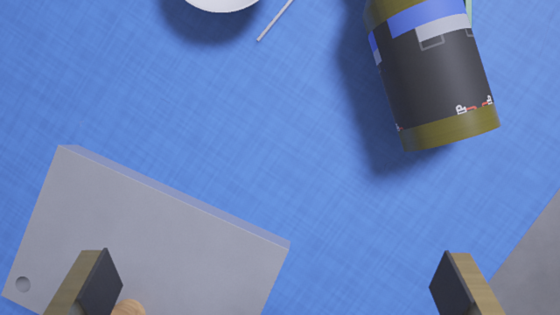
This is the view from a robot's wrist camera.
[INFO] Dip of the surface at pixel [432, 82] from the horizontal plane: 21°
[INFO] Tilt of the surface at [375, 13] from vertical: 29°
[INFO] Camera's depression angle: 85°
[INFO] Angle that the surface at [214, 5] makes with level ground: 55°
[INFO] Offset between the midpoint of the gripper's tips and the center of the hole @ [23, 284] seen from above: 9 inches
